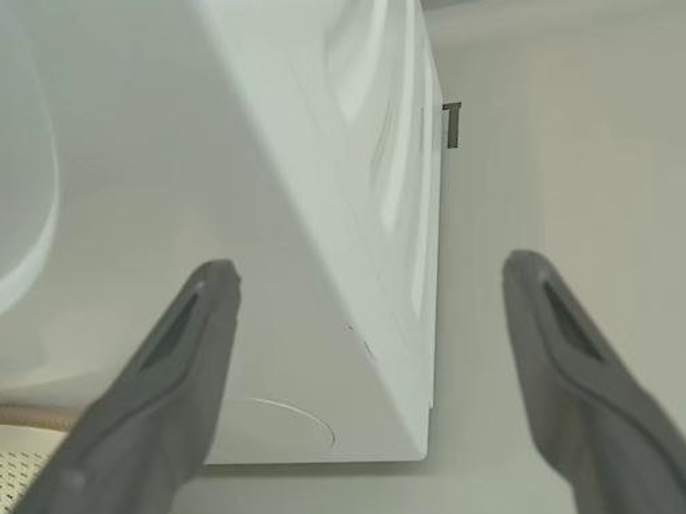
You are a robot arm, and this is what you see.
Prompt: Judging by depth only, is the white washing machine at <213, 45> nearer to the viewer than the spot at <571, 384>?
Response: no

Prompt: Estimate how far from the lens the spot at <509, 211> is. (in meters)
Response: ~0.649 m

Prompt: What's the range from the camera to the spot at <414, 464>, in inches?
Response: ~20.4 in

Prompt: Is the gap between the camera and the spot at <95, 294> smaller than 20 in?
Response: yes

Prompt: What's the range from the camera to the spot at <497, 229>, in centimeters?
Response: ~64.1 cm

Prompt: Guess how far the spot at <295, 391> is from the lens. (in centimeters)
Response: ~42.9 cm

